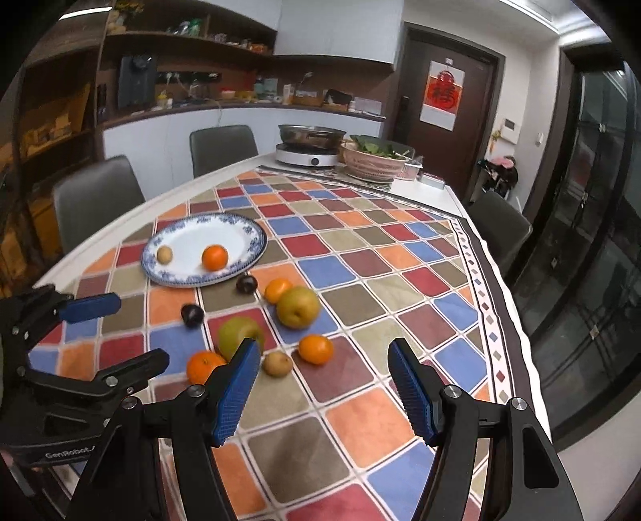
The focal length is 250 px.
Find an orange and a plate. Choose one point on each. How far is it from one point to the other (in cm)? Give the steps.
Orange: pixel (315, 348), depth ≈ 23.7 cm
Plate: pixel (241, 236), depth ≈ 41.1 cm
Difference across the image ≈ 19.5 cm
Depth difference = 41.1 - 23.7 = 17.4 cm
Distance = √(difference across the image² + depth difference²) = √(19.5² + 17.4²) = 26.1 cm
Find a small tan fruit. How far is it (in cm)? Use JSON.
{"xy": [277, 364], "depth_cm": 21.8}
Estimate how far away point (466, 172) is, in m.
2.00
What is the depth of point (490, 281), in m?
0.43
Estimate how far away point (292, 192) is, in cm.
61.9
